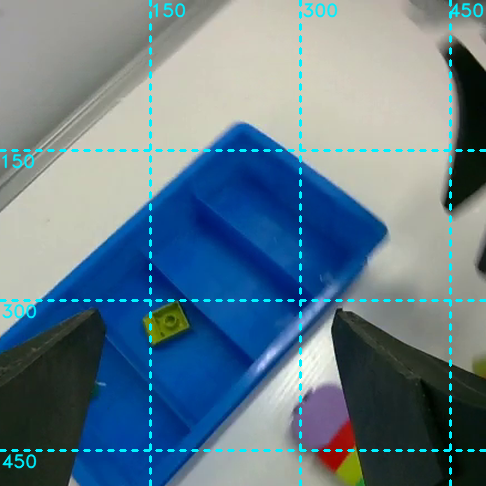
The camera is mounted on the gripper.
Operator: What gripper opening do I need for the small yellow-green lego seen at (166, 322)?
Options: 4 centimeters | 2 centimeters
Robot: 4 centimeters
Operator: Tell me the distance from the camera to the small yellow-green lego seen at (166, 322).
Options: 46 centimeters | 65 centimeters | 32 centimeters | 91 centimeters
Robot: 46 centimeters
